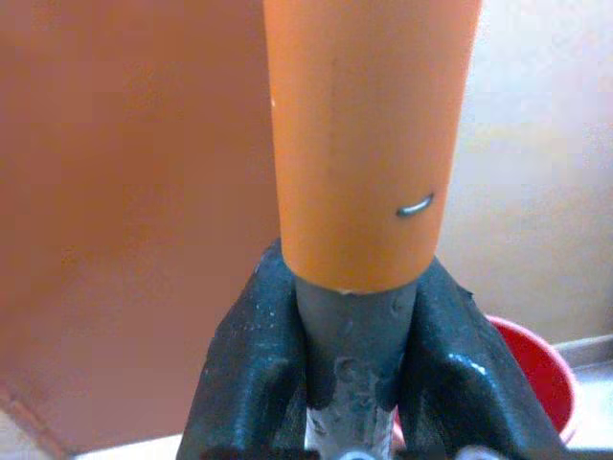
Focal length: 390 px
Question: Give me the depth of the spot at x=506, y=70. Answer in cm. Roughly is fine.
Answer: 57 centimeters

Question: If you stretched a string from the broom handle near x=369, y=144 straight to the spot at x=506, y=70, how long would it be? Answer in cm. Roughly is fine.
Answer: 63 centimeters

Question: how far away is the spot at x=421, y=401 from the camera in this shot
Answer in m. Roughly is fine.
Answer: 0.07 meters

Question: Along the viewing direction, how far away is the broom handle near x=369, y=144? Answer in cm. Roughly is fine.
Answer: 6 centimeters

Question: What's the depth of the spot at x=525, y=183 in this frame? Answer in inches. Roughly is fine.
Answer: 27 inches

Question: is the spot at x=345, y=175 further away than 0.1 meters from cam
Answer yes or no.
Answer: no

